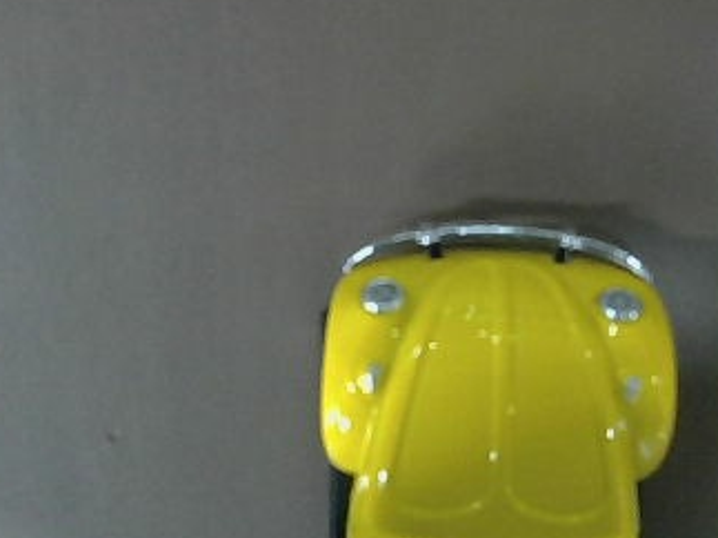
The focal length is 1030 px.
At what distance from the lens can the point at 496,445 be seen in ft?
0.421

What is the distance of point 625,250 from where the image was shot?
0.151m

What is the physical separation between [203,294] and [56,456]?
0.117 feet

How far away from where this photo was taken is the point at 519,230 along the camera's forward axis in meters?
0.148

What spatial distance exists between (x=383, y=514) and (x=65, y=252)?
0.212 ft

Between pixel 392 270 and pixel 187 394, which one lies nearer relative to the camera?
pixel 392 270

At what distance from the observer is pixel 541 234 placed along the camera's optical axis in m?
0.148

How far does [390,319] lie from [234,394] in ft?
0.115

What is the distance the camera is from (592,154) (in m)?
0.148

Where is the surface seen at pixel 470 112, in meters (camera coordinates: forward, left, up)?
(0.148, -0.016, 0.023)

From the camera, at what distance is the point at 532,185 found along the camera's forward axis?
15.0 cm

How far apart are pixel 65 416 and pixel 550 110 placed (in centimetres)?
8.8

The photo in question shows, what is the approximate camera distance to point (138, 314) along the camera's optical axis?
15.8cm

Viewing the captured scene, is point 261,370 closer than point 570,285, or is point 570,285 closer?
point 570,285

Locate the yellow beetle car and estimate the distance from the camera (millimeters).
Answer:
(499, 456), 128 millimeters

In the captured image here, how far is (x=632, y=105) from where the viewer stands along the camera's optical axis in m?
0.146

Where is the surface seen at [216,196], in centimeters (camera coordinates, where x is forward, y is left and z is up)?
(15.4, 2.1, 1.1)
